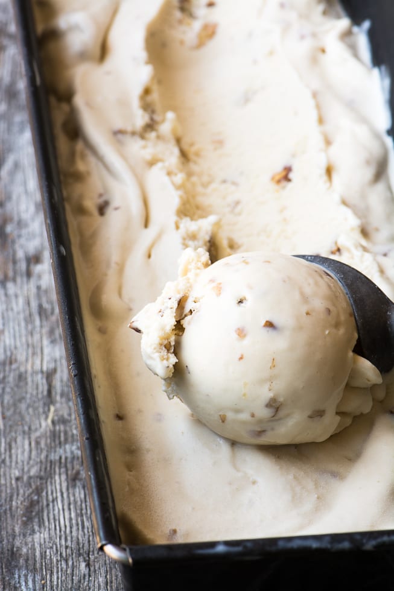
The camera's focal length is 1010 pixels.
1. width check, the ice cream scoop at x=260, y=349 vs 4.9 in: is it wider
Yes or no?
No
